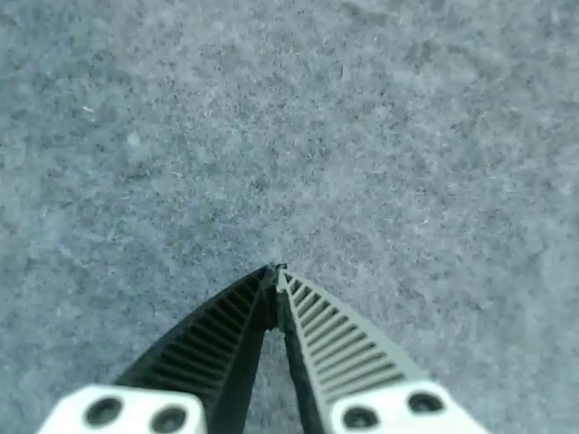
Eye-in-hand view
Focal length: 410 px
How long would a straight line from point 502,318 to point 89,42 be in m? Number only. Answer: 0.163
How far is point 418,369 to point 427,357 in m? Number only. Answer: 0.048
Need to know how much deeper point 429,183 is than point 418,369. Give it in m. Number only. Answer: 0.046
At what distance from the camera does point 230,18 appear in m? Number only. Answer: 0.137
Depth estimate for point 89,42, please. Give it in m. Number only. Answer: 0.141
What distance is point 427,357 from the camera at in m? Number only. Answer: 0.128
